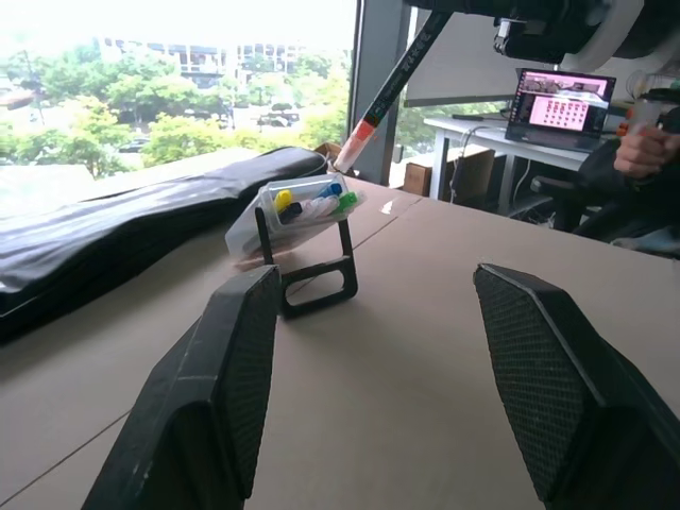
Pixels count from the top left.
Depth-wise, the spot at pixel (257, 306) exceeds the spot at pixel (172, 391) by 0.020 m.
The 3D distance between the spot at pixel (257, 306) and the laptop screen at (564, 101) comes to 1.496 m.
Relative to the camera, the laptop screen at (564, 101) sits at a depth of 1.295 m.
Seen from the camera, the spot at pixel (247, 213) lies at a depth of 0.348 m.
